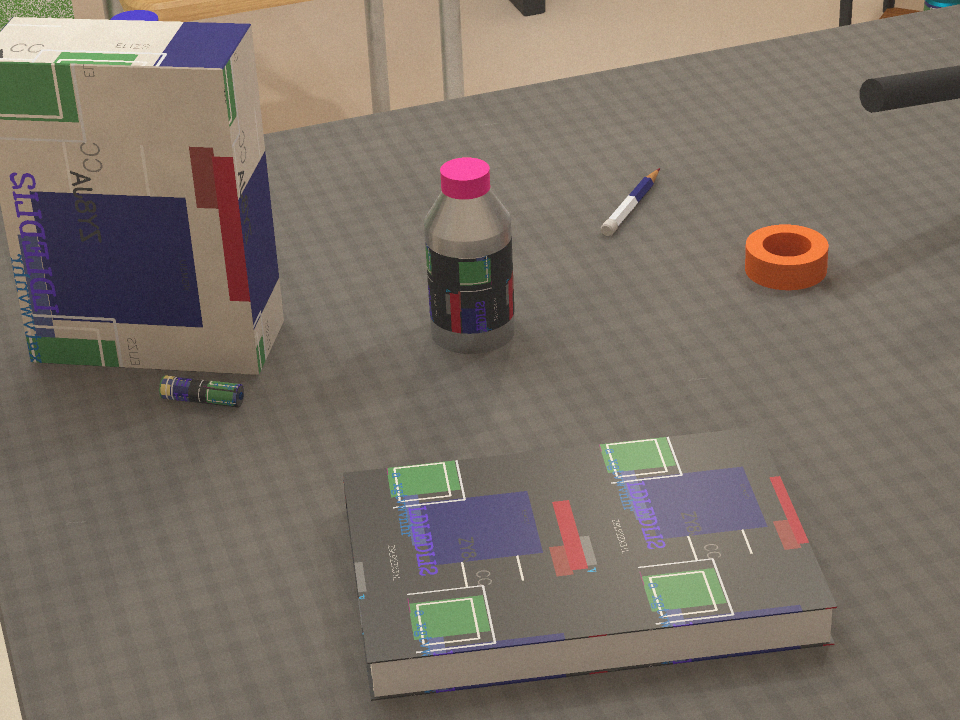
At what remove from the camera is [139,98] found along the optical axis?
3.833ft

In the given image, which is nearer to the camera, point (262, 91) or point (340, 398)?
point (340, 398)

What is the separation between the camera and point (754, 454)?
1.13 meters

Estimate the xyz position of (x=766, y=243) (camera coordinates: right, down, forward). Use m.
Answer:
(0.190, -0.077, 1.345)

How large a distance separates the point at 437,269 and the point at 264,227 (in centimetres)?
11.0

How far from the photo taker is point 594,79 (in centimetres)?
160.2

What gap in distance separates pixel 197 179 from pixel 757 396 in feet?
1.17

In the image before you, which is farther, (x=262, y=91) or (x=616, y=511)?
(x=262, y=91)

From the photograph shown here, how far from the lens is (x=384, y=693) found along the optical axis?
3.310ft

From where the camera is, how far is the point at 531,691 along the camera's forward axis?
1009mm

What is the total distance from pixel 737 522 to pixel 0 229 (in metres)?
0.62

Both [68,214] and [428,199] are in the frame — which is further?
[428,199]

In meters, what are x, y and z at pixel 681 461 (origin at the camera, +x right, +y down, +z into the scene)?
(0.112, 0.056, 1.125)

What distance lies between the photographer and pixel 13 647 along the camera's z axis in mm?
1054

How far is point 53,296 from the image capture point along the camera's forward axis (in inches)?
49.38

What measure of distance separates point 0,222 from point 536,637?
0.62m

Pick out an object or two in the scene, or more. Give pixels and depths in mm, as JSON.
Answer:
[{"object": "book", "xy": [579, 563], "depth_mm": 1053}]

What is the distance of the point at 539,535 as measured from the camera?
3.524 feet
